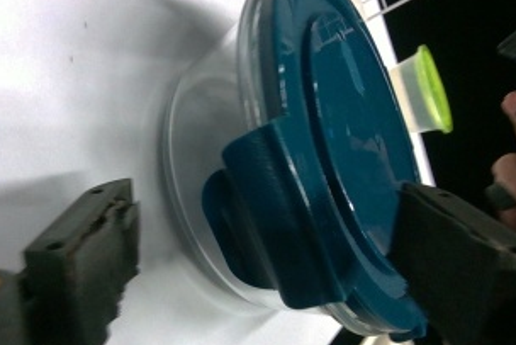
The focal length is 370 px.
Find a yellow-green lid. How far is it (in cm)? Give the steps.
Pixel: (425, 90)
Opposite edges: (418, 48), (447, 133)
Size in pixels = sqrt((447 - 418)**2 + (133 - 48)**2) = 90 px
Actual size ~ 10.0 cm
Depth = focal length * actual size / size in pixels = 370 * 10.0 / 90 = 41.1 cm
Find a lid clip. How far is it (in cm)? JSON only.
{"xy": [270, 211], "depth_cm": 8.8}
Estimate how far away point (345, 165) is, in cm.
10.8
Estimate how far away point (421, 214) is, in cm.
8.3
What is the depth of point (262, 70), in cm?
9.4
